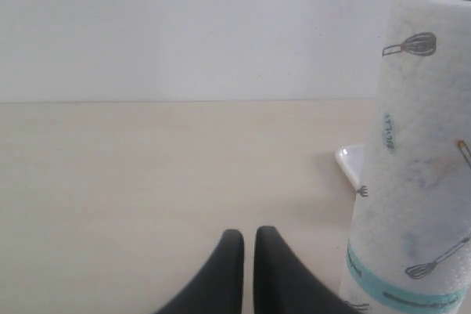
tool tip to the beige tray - Not in the image
end effector tip to the roll distance - 121 millimetres
